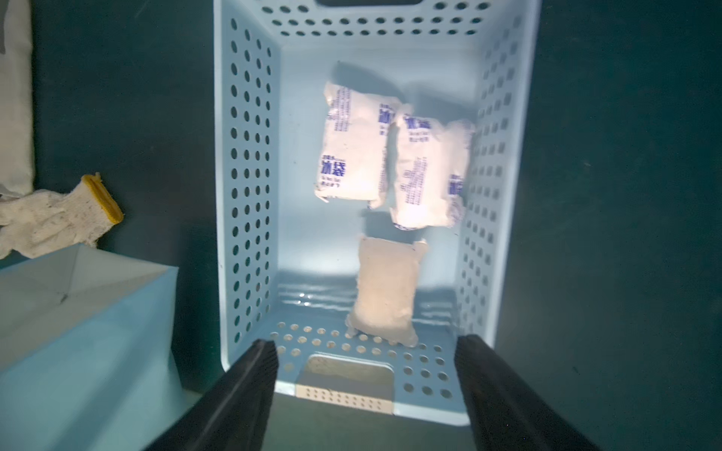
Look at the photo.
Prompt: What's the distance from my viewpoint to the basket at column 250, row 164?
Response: About 22.9 cm.

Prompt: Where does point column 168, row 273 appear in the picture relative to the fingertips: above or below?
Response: Above.

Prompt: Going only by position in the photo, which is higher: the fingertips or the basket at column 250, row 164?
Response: The basket at column 250, row 164.

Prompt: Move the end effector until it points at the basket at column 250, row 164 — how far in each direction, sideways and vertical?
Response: 10.2 cm left, 2.3 cm up.

